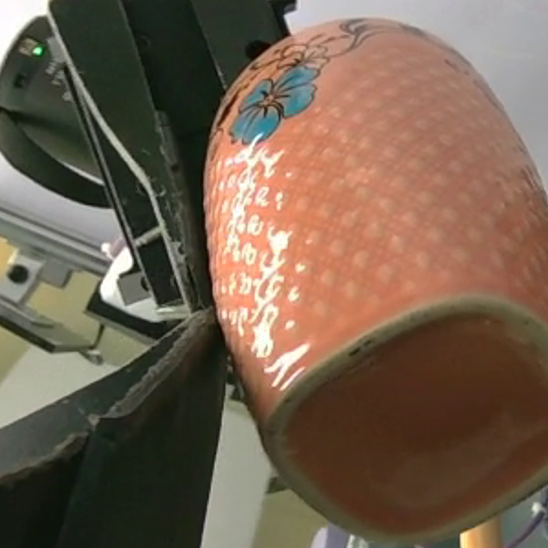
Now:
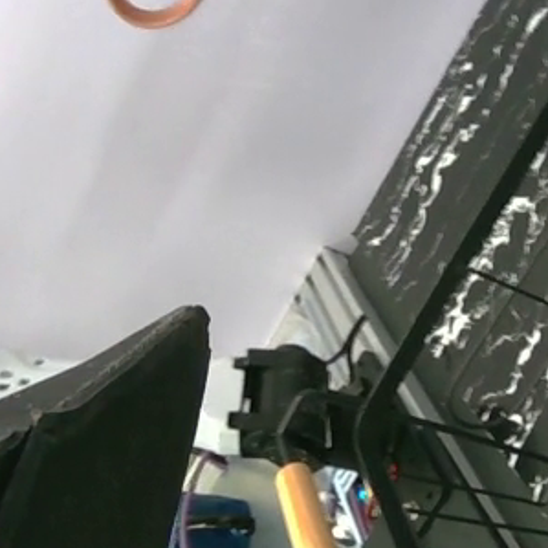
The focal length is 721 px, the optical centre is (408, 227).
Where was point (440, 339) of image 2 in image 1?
out of view
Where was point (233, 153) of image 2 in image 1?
hidden
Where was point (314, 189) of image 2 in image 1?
out of view
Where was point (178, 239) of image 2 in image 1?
hidden
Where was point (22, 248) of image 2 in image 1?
hidden
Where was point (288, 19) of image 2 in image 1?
out of view
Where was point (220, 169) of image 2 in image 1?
hidden
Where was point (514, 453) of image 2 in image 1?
out of view
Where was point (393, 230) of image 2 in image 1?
out of view
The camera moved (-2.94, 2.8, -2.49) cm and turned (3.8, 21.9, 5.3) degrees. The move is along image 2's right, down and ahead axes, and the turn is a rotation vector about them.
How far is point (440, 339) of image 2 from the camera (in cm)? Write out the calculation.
Same point in image 1: out of view, so can't triangulate
Depth by eye ≈ 63.0 cm
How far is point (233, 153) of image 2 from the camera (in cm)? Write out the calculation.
Same point in image 1: hidden, so can't triangulate
Depth by eye ≈ 79.4 cm
